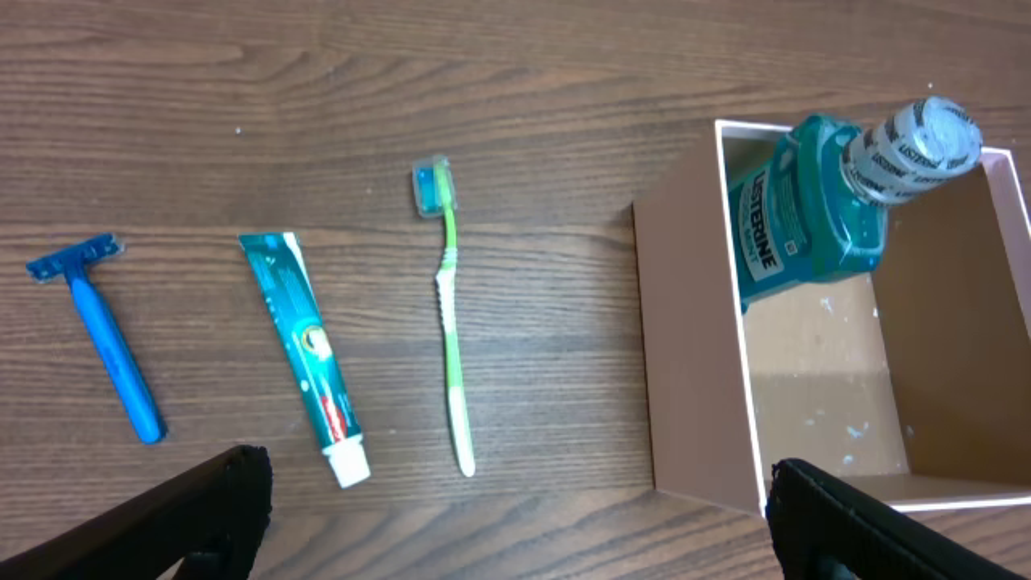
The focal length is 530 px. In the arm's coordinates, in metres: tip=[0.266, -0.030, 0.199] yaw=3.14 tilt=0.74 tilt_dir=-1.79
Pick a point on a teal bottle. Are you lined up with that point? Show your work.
Teal bottle: pixel (811, 202)
Going straight down, the gripper lands at: (440, 447)
Error right in the image ~ 0.149 m
Error up in the image ~ 0.107 m
Image right, in the arm's axes = (cos(yaw), sin(yaw)) = (cos(3.14), sin(3.14)) = (-1.000, 0.002)
Image up, in the arm's axes = (-sin(yaw), cos(yaw)) = (-0.002, -1.000)
Move = error right * image right + error up * image up = 0.149 * (-1.000, 0.002) + 0.107 * (-0.002, -1.000) = (-0.149, -0.107) m
New position = tip + move = (0.266, -0.030) + (-0.149, -0.107) = (0.117, -0.137) m
Distance to move = sqrt((-0.149)**2 + (-0.107)**2) = 0.183 m
Lined up (within 0.02 m)? 0.183 >= 0.02, so no
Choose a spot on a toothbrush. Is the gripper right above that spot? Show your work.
Toothbrush: pixel (430, 169)
Going straight down, the gripper lands at: (440, 447)
Error right in the image ~ -0.014 m
Error up in the image ~ 0.162 m
Image right, in the arm's axes = (cos(yaw), sin(yaw)) = (cos(3.14), sin(3.14)) = (-1.000, 0.002)
Image up, in the arm's axes = (-sin(yaw), cos(yaw)) = (-0.002, -1.000)
Move = error right * image right + error up * image up = -0.014 * (-1.000, 0.002) + 0.162 * (-0.002, -1.000) = (0.014, -0.162) m
New position = tip + move = (0.266, -0.030) + (0.014, -0.162) = (0.280, -0.192) m
Distance to move = sqrt(0.014**2 + (-0.162)**2) = 0.163 m
Lined up (within 0.02 m)? 0.163 >= 0.02, so no
